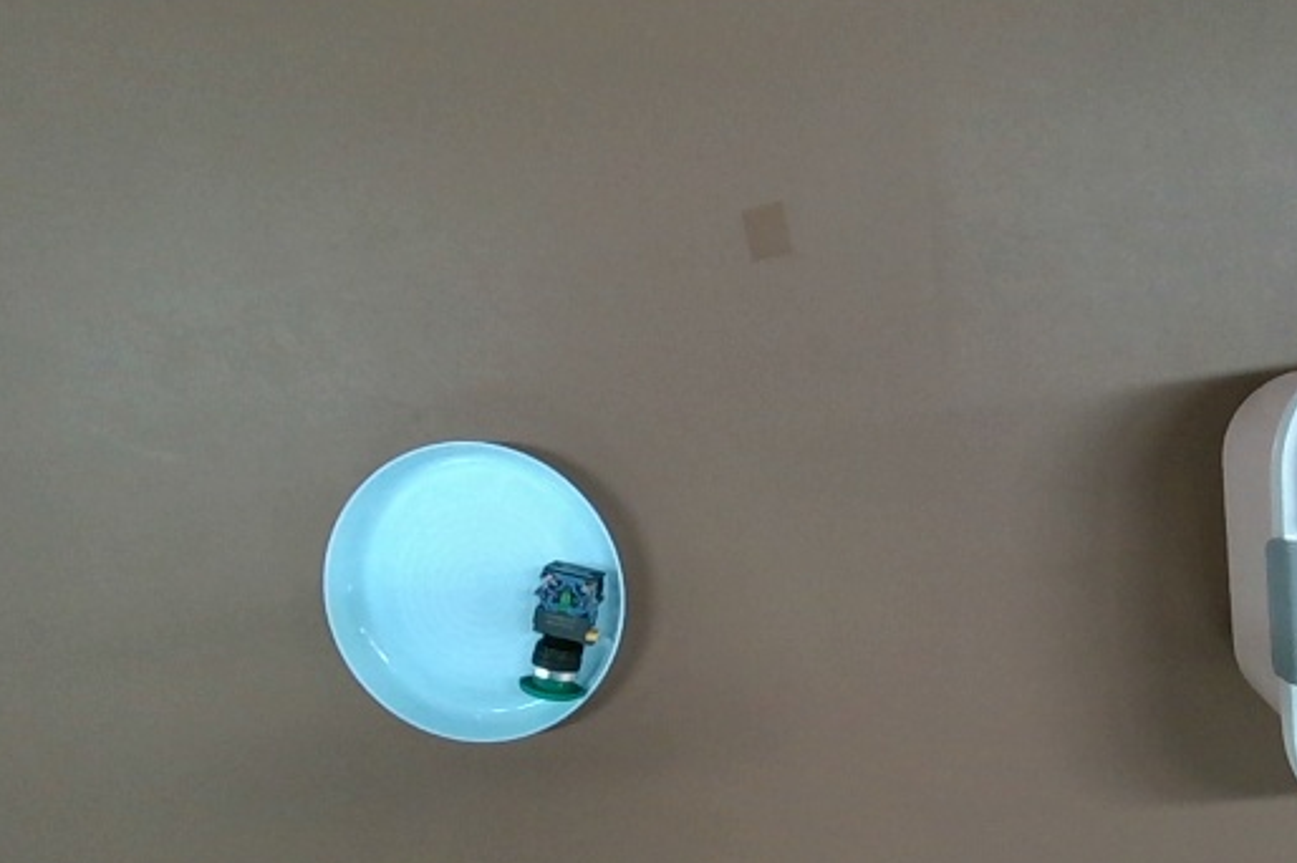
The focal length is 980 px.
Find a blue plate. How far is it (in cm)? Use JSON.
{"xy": [442, 543], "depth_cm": 59.7}
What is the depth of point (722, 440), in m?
0.581
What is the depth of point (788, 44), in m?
0.543
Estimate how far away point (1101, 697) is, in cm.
59.0
